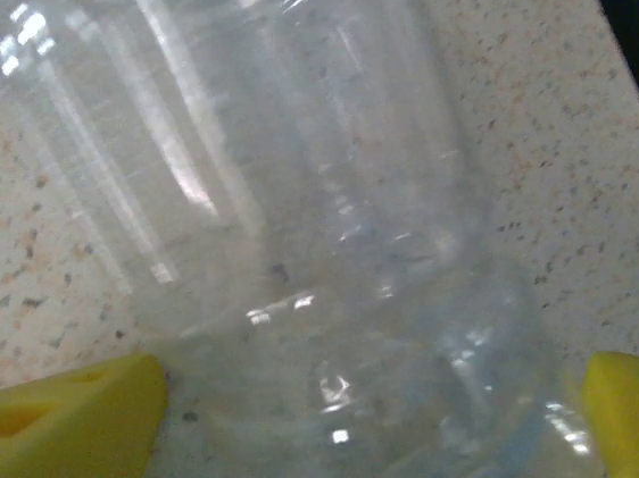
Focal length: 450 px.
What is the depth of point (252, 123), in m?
0.119
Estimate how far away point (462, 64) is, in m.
0.152
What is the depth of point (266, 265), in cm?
11.2
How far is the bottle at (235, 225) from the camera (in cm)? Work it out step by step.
Real size ≈ 10.6 cm
Opposite edges: (110, 273), (463, 138)
Size in the image = √((463 − 110)² + (273 − 138)²) = 378 px
Depth = focal length × real size ÷ size in the image = 450 × 10.6 ÷ 378 = 12.6 cm
